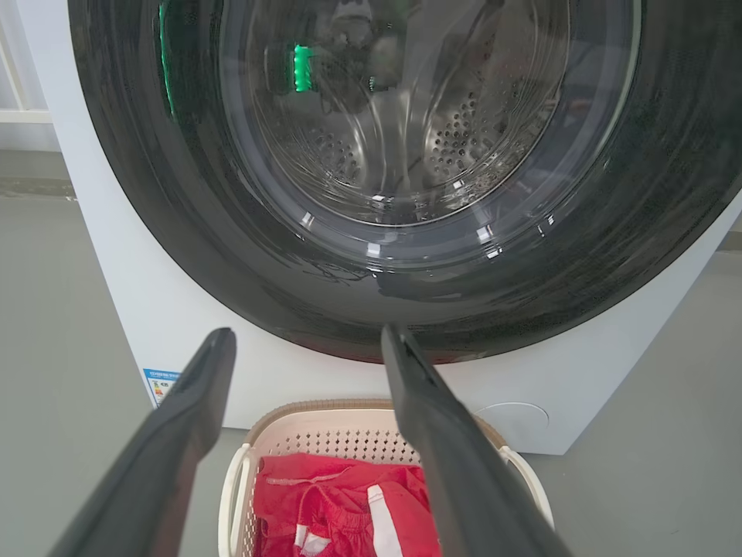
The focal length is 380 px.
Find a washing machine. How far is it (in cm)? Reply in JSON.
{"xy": [463, 169], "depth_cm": 31.0}
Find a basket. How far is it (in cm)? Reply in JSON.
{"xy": [332, 428], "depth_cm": 43.8}
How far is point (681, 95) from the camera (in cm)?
22.9
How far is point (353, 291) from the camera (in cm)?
33.9
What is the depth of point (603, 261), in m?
0.295
